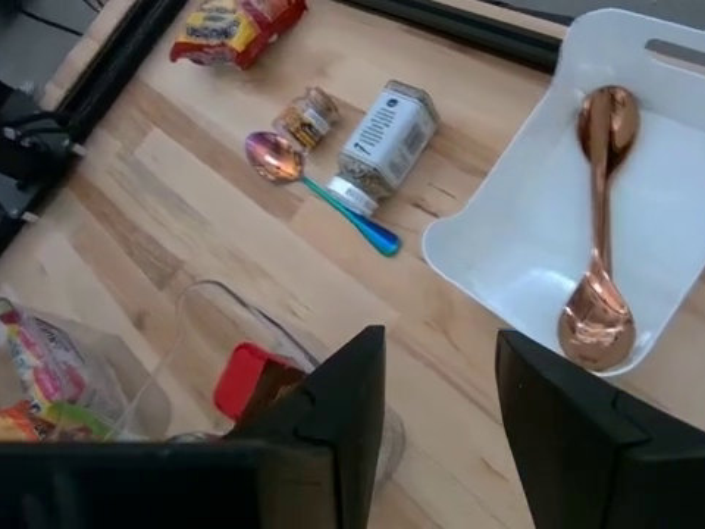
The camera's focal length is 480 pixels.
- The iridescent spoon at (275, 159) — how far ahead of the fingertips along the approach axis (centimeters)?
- 35.7cm.
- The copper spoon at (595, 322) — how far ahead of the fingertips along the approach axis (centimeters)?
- 13.8cm.
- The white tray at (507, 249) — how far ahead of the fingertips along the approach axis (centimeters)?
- 23.9cm.
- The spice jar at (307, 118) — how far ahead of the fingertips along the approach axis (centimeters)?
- 35.8cm.
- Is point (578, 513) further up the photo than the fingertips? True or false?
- False.
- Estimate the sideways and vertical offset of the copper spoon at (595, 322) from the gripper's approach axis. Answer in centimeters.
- Right: 9.7cm; down: 6.4cm.
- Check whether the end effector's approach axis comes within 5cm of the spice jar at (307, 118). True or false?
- False.
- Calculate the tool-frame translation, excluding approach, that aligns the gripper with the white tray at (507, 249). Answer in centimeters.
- Right: 6.9cm; down: 5.5cm.
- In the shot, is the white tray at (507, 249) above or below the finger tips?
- Above.
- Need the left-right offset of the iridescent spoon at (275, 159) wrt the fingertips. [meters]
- Left: 0.127m.
